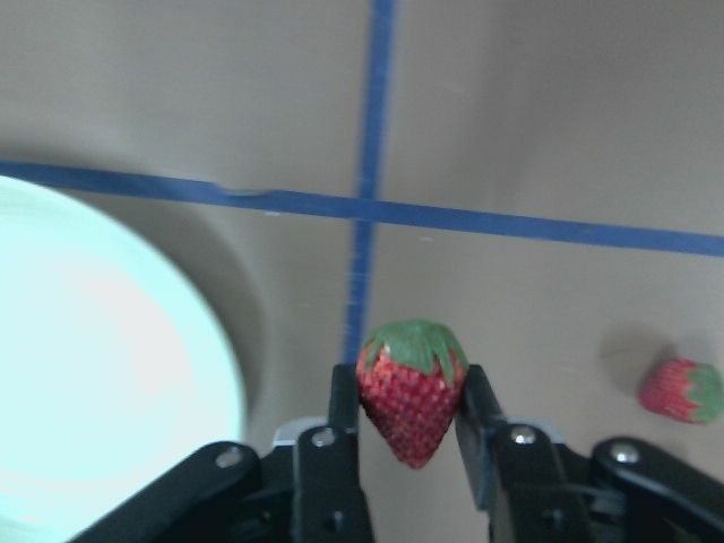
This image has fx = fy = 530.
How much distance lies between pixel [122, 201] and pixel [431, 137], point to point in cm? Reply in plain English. Looks like 13.6 cm.
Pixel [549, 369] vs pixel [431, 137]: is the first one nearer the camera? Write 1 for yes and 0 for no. 0
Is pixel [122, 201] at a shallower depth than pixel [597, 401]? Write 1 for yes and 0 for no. 1
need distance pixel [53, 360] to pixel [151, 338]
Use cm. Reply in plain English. Approximately 4.4 cm.
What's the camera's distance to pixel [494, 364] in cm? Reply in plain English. It's about 26.2 cm away.
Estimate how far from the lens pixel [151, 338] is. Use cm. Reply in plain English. It's roughly 24.7 cm from the lens.
